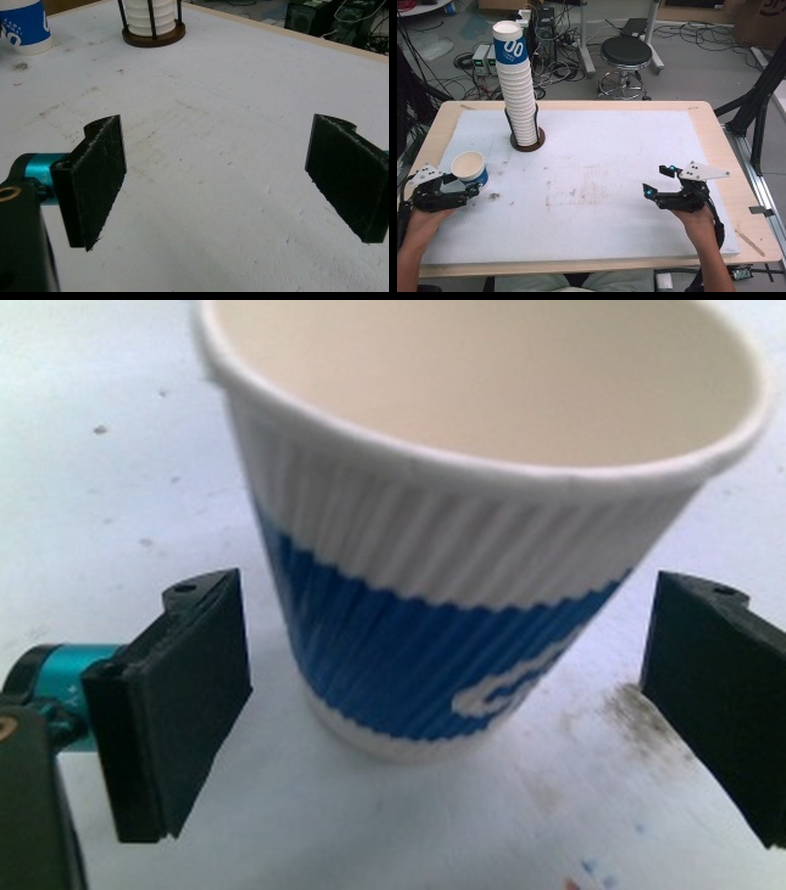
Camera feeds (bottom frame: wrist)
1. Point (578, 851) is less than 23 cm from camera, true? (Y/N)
Y.
